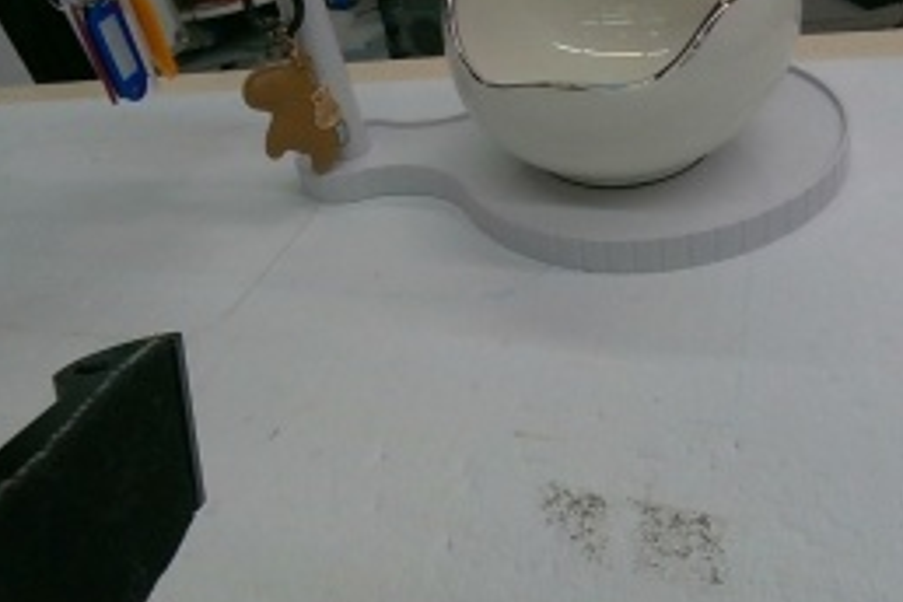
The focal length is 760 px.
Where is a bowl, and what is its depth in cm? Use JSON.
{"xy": [624, 12], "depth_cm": 33.5}
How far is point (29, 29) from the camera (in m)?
1.335
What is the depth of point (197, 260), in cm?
35.8
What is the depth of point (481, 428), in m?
0.244
